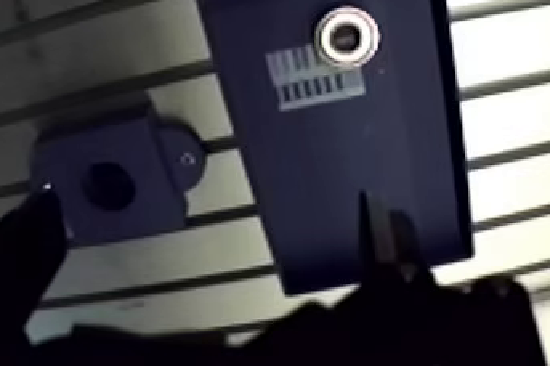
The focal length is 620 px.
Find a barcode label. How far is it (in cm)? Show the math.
Pixel: (310, 84)
Edges: (309, 45), (322, 103)
Size in pixels = sqrt((322 - 309)^2 + (103 - 45)^2) = 59 px
Real size: about 3.5 cm
Depth = focal length * real size / size in pixels = 620 * 3.5 / 59 = 36.8 cm
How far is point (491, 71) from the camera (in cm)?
35.7
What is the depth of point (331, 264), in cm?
40.1
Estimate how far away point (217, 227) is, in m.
0.397
